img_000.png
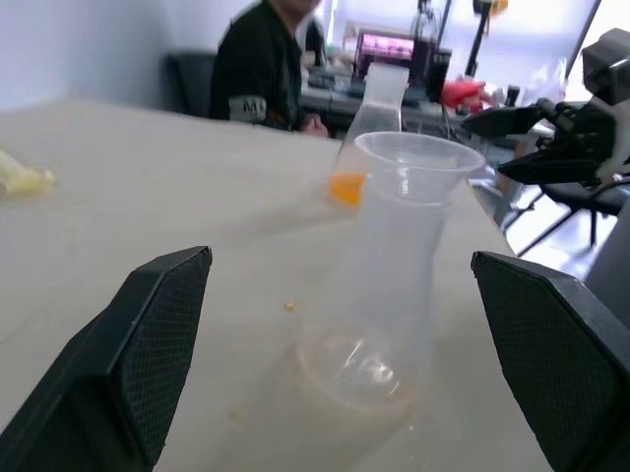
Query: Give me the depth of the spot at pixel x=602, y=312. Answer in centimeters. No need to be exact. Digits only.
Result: 7
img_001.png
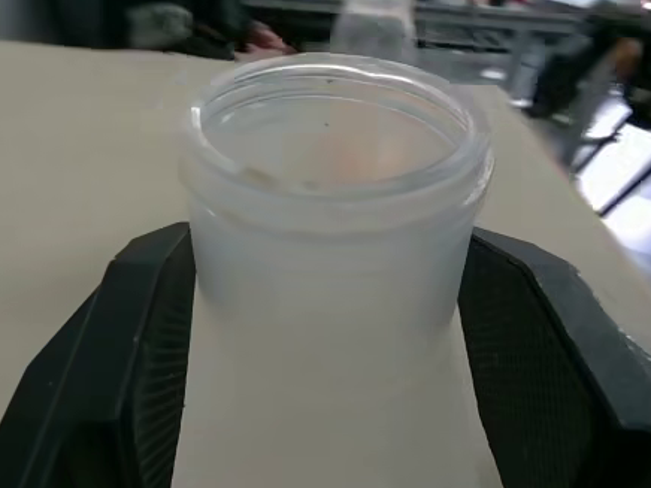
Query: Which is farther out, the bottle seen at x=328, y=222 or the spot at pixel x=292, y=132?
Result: spot at pixel x=292, y=132
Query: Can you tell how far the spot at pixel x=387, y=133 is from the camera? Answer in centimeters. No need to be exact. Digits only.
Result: 11
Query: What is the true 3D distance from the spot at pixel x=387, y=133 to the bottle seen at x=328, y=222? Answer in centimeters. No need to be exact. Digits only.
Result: 4
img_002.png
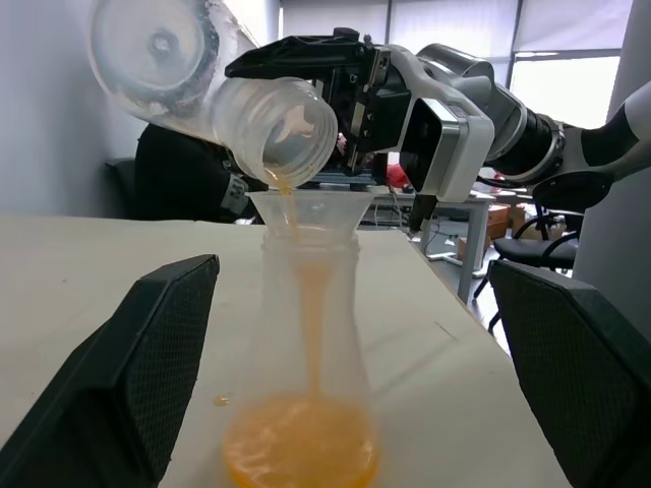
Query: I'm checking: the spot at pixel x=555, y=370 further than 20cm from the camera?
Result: no
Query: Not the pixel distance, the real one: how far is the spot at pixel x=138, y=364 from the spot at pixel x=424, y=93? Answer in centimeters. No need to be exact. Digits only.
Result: 19
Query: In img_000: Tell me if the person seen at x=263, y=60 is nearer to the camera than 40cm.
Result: no
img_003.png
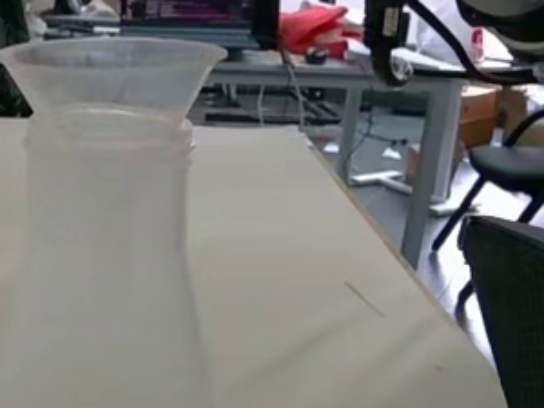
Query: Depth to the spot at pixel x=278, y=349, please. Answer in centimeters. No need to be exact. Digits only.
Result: 32
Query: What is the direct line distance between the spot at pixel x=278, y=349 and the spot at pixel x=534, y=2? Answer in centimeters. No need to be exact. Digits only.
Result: 20
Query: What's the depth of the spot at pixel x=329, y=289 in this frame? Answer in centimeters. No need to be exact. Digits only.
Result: 39
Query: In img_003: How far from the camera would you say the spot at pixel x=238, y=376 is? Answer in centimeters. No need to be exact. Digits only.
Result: 30
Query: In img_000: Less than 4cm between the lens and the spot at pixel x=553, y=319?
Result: no
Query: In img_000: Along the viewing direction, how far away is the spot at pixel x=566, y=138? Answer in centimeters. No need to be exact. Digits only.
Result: 30
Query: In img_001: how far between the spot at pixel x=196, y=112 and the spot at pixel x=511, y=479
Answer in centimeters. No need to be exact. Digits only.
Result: 7
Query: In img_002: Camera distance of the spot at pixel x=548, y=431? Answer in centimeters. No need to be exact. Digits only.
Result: 8
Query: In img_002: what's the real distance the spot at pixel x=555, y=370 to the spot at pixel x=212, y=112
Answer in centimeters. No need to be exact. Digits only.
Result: 20
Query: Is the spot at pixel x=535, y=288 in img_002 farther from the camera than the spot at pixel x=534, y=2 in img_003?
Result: no
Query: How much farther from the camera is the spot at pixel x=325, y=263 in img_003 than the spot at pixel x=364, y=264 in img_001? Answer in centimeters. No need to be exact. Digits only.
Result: 34
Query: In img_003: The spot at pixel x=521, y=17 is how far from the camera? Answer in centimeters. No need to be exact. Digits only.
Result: 35
